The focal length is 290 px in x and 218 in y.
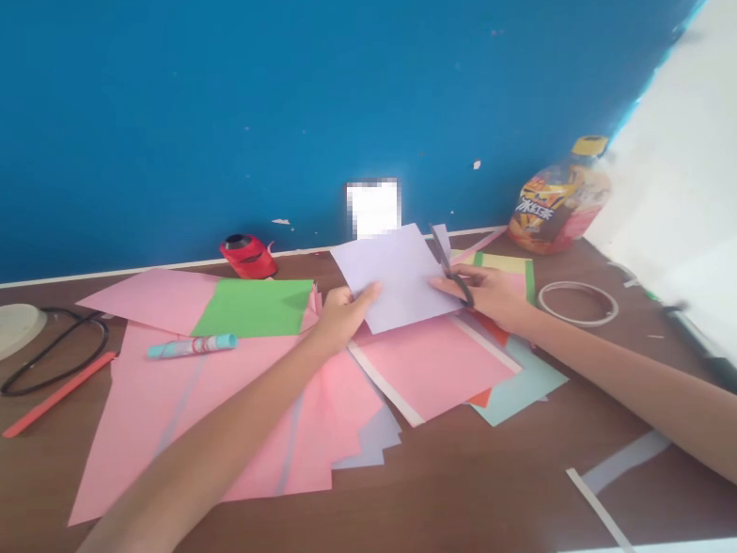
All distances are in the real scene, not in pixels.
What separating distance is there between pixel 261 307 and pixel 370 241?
211mm

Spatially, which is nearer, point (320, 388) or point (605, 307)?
point (320, 388)

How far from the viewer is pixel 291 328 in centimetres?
40.7

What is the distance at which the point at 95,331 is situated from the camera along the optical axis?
0.43m

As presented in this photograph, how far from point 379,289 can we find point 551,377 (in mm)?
230

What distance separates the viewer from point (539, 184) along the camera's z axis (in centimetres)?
40.2

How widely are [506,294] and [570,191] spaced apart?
194 millimetres

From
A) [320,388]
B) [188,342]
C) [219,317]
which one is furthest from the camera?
[219,317]

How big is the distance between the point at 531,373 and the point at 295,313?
31.4cm

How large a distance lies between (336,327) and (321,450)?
0.16m

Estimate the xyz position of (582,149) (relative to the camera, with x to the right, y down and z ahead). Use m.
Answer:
(0.251, -0.198, 0.359)

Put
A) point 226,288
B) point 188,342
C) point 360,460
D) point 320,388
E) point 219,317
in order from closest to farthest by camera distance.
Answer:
point 360,460 → point 320,388 → point 188,342 → point 219,317 → point 226,288

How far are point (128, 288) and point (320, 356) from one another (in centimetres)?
37.8

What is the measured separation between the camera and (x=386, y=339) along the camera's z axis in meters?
0.37

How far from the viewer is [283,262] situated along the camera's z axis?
20.68 inches

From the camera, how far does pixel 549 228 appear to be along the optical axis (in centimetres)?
42.4

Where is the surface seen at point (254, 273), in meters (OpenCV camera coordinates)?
(-0.184, -0.006, 0.473)

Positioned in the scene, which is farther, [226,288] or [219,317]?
[226,288]

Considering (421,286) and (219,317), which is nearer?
(421,286)

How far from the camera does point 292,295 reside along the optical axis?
45.1 centimetres

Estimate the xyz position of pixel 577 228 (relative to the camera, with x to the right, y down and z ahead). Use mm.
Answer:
(294, -89, 425)

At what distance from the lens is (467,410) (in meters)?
0.30

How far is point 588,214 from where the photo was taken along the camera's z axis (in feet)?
1.32
